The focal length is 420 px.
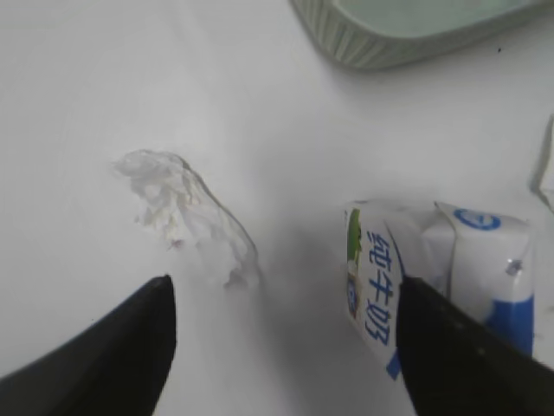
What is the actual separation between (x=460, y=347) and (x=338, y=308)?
0.162 metres

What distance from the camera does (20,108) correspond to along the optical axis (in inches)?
9.13

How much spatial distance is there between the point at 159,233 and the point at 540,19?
0.240 metres

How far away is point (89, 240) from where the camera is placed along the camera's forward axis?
0.771ft

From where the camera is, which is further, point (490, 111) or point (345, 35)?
point (490, 111)

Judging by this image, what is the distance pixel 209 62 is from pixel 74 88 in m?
0.074

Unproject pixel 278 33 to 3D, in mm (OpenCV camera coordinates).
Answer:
(-1, -90, 235)

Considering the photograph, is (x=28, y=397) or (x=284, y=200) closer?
(x=28, y=397)

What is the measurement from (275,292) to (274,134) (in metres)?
0.089

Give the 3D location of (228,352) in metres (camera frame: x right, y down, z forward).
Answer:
(-0.029, 0.088, 0.240)

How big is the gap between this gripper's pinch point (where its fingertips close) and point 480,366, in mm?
55

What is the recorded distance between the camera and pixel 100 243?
235 mm

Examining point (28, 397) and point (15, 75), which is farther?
point (15, 75)

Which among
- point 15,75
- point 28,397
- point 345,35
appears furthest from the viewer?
point 15,75

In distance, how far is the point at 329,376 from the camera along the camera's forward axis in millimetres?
242

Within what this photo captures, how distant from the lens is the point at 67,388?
68 mm

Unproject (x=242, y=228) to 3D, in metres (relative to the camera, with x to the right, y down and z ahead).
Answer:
(-0.020, 0.018, 0.235)

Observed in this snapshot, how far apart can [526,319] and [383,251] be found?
0.188 ft

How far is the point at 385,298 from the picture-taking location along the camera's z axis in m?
0.178

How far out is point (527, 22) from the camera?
9.43 inches

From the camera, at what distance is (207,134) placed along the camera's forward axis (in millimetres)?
236

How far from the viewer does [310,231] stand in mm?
239

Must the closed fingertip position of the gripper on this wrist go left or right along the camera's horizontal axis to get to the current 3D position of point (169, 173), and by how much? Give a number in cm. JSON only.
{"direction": "left", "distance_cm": 5.8}

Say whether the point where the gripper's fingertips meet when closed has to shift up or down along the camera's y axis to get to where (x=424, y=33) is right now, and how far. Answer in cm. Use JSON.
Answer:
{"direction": "up", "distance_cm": 8.7}

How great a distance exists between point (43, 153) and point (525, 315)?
0.236 m

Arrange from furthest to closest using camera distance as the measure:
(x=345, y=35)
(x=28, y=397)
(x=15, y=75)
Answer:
1. (x=15, y=75)
2. (x=345, y=35)
3. (x=28, y=397)

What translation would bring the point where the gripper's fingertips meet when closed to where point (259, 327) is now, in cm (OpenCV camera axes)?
(-1.4, 4.1, 12.0)
